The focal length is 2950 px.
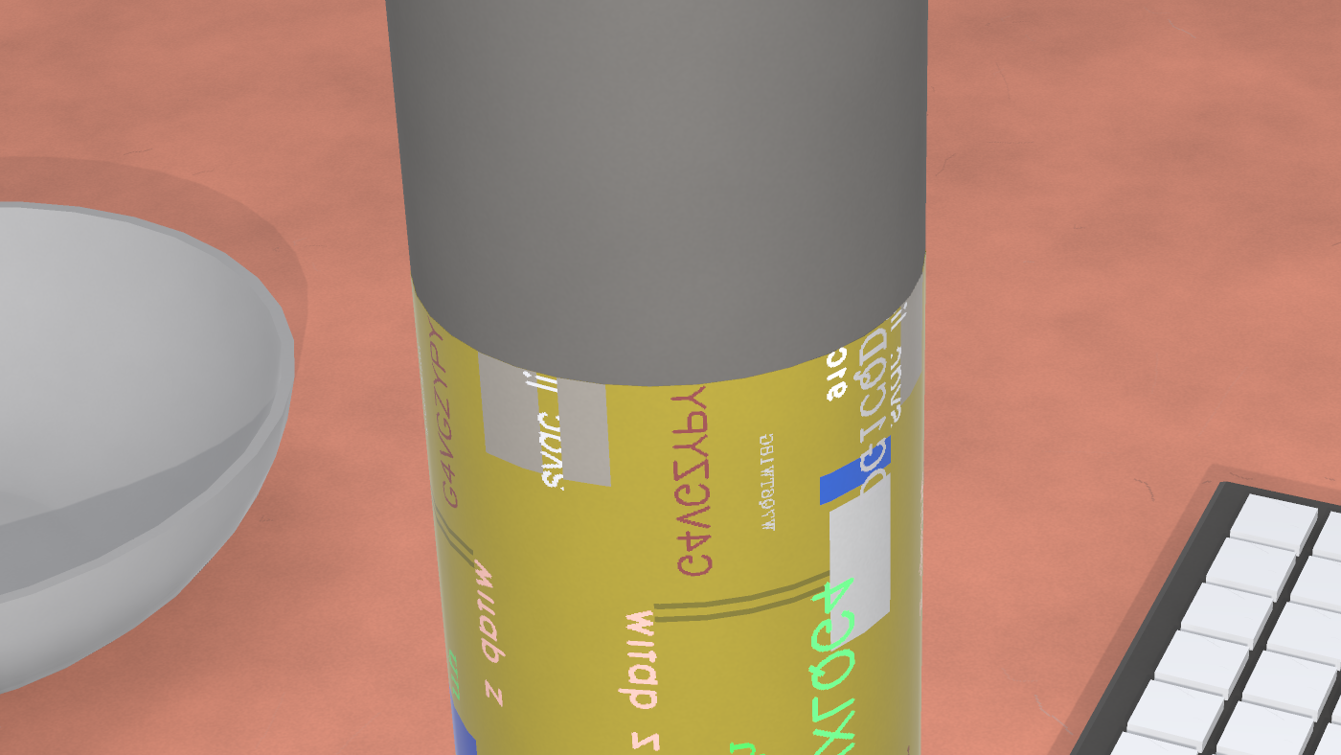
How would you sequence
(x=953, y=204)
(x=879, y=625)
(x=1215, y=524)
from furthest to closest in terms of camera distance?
(x=953, y=204) > (x=1215, y=524) > (x=879, y=625)

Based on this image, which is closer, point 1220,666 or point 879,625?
point 879,625

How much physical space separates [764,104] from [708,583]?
0.087 m

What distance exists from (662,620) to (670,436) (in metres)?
0.036

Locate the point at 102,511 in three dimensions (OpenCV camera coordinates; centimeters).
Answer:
(-13.7, 3.2, 71.4)

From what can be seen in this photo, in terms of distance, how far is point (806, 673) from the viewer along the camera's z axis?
50.5 centimetres

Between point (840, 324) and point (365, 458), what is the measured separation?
0.286 m

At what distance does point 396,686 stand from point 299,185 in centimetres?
24.7

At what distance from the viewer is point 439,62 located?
1.496 ft

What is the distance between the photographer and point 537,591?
1.632ft

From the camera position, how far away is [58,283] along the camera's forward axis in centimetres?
74.6

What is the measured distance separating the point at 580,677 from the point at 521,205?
90 mm

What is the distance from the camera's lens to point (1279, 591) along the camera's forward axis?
2.136ft

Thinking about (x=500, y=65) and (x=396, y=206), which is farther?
(x=396, y=206)

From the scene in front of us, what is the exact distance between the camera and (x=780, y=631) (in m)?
0.498

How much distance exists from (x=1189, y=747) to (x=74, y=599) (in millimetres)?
232

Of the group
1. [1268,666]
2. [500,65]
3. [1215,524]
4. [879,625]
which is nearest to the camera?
[500,65]

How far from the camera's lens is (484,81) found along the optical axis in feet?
1.476

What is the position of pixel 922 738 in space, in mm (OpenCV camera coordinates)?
(54, 78, 637)

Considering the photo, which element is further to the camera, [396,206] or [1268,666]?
[396,206]

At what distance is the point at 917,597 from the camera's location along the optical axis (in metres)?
0.529

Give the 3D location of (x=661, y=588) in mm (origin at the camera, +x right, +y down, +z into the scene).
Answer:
(-2, 35, 489)

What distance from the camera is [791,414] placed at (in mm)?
476
